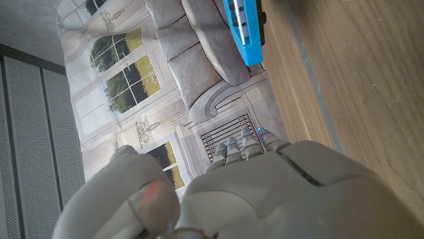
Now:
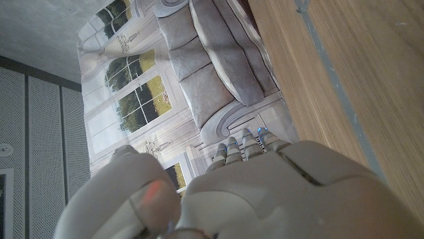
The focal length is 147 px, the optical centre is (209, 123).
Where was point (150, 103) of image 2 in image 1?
[139, 84]
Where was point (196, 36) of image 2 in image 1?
[184, 15]
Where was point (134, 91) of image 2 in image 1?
[122, 71]
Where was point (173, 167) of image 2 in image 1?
[164, 146]
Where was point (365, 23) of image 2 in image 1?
[324, 0]
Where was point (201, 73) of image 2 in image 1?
[189, 53]
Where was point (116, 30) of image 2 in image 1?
[99, 6]
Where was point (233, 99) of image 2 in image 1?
[221, 80]
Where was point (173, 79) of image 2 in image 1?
[161, 60]
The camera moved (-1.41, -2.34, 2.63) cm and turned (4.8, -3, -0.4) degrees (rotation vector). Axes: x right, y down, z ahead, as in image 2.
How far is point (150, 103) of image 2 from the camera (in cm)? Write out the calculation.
Match in image 1: (139, 84)
Lens distortion: small
Corrected for the turn = (139, 84) rotated by (-4.8, 3, 0.4) degrees = (150, 97)
Shift in y = 97 - 103 = -6 px, too small to triangulate
Estimated depth ≈ 63.1 cm
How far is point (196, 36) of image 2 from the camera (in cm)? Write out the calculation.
Match in image 1: (184, 15)
Lens distortion: small, but non-square pixels can throw off triangulation
Estimated depth ≈ 67.7 cm
